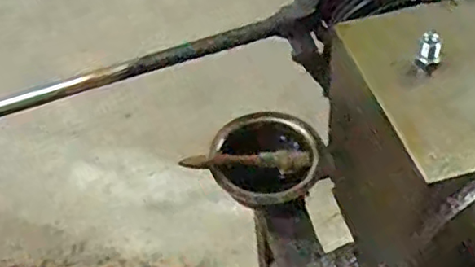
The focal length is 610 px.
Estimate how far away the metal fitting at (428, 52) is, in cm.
44.6
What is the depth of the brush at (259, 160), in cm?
69.8
